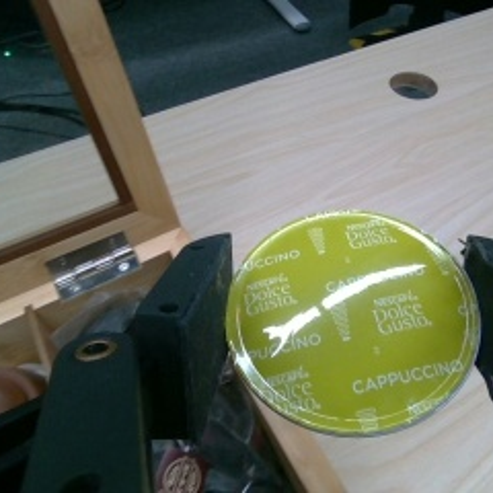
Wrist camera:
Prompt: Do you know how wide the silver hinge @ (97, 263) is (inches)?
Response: To grasp the silver hinge @ (97, 263), the gripper must open about 0.8 inches.

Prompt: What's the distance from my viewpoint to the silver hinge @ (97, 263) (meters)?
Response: The silver hinge @ (97, 263) sits 0.220 meters from the camera.

